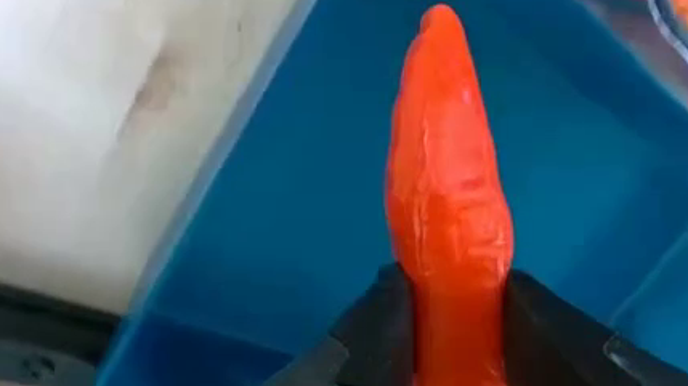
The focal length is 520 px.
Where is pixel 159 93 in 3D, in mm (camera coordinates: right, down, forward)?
(-62, -34, 186)

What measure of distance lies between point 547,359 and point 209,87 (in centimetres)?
15.2

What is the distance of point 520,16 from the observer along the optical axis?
193mm

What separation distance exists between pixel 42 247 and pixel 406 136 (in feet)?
0.531

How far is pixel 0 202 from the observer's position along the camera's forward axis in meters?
0.194

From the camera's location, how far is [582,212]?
0.248 meters

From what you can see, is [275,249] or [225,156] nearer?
[225,156]

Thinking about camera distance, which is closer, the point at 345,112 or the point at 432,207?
the point at 432,207

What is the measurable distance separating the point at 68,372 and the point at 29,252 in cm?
4.6

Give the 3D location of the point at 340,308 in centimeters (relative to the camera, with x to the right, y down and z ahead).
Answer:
(-0.1, 5.4, 24.5)

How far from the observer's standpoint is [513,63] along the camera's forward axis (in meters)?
0.206

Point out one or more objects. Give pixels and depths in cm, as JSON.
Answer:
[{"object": "orange carrot", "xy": [448, 217], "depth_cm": 9.5}]

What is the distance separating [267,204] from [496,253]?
133 mm

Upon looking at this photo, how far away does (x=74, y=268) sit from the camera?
211 millimetres

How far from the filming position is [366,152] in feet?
0.694

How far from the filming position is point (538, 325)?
0.076 metres

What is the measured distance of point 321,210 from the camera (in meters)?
0.220

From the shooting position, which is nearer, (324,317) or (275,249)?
(275,249)
